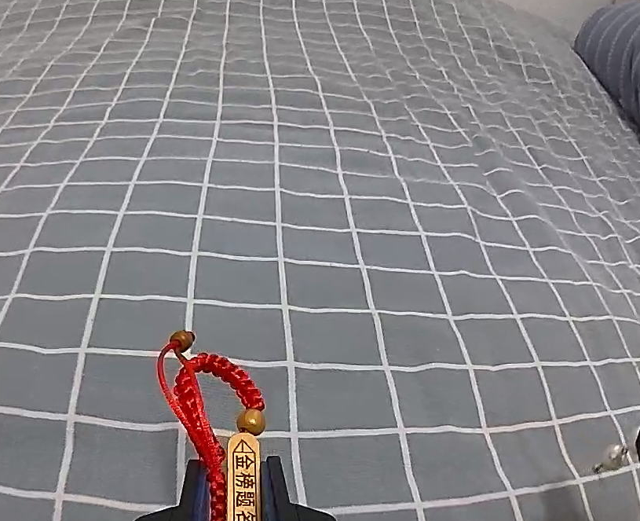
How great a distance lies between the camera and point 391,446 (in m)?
0.202

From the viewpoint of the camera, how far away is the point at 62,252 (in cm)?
25.1

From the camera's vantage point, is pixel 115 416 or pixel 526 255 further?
pixel 526 255

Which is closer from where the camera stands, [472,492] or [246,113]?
[472,492]

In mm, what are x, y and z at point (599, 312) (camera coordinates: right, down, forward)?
(211, 27, 318)

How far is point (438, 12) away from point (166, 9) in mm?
455

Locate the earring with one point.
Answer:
[612,455]

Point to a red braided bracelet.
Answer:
(215, 396)

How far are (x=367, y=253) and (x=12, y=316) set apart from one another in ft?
0.687

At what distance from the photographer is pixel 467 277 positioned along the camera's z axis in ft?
1.013

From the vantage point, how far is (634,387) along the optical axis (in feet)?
0.879

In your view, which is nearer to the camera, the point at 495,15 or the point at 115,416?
the point at 115,416

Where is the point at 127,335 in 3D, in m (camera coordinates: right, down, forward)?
(-0.092, 0.034, 0.216)

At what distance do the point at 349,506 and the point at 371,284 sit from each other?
0.442ft

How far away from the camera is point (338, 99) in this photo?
0.483 meters

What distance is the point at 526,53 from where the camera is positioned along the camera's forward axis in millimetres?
767

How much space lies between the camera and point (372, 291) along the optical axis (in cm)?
27.8

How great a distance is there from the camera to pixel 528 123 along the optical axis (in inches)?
22.63

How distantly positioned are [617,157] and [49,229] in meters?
0.706
